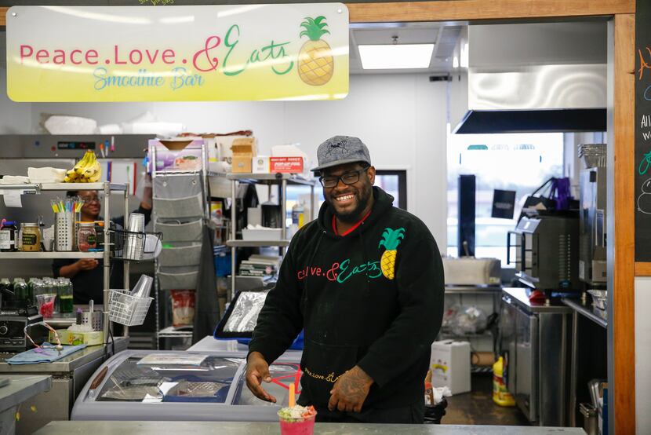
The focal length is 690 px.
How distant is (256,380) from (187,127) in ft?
21.6

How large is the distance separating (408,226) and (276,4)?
5.26ft

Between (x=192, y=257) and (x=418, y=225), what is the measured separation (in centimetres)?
347

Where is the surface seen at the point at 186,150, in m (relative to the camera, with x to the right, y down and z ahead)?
(-1.16, -0.56, 5.74)

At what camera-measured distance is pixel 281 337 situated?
2.71 metres

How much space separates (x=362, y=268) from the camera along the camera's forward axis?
245 cm

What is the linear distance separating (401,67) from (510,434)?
656 centimetres

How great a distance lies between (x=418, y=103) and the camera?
861 centimetres

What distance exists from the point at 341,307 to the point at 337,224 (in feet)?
1.12

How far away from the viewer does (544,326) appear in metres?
4.95

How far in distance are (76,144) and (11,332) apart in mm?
4066

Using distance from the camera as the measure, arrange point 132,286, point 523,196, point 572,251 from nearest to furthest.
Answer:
point 572,251, point 132,286, point 523,196

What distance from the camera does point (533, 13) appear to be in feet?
10.9

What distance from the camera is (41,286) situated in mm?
3670

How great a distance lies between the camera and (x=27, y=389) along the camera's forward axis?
2330mm

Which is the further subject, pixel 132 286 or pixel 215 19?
pixel 132 286

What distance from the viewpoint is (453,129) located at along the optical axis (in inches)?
233

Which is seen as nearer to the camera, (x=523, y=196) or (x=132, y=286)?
(x=132, y=286)

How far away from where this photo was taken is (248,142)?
18.4 feet

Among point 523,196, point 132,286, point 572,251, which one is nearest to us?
point 572,251

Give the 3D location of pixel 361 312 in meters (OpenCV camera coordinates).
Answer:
(0.13, 0.34, 2.43)

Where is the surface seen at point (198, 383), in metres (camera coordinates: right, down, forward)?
(-0.59, 0.77, 3.21)

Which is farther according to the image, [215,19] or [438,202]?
[438,202]
